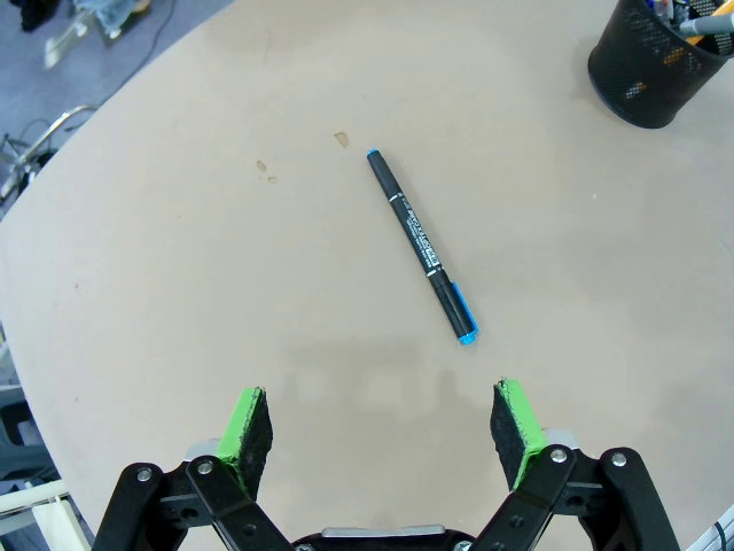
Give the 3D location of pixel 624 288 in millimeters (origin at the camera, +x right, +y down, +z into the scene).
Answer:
(163, 4, 228)

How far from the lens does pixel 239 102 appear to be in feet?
0.920

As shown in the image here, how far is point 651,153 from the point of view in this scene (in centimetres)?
23.3

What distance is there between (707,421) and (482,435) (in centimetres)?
17.0

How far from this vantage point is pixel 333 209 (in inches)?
10.27

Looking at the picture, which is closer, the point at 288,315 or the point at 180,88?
the point at 288,315

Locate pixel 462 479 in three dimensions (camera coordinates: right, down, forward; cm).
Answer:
(5.9, 12.1, 23.1)

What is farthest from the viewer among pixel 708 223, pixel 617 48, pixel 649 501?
pixel 708 223

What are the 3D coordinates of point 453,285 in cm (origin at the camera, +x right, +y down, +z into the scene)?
(5.1, 0.2, 23.8)

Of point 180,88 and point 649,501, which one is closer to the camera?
point 649,501

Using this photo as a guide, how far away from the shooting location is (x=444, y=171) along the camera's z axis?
0.830 feet

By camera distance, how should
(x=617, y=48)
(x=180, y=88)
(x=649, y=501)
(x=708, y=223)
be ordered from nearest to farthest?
(x=649, y=501)
(x=617, y=48)
(x=708, y=223)
(x=180, y=88)

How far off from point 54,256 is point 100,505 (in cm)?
22.2

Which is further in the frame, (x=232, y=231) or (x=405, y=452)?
(x=232, y=231)

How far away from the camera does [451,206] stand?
250 millimetres

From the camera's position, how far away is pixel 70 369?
282mm

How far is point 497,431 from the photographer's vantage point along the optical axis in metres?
0.131

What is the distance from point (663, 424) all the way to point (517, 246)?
158 mm

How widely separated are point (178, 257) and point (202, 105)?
4.74 inches

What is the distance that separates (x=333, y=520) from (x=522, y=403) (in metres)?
0.181

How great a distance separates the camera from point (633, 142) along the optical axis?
0.774ft

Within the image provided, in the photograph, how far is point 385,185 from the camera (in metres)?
0.249

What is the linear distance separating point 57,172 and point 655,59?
47.5 centimetres
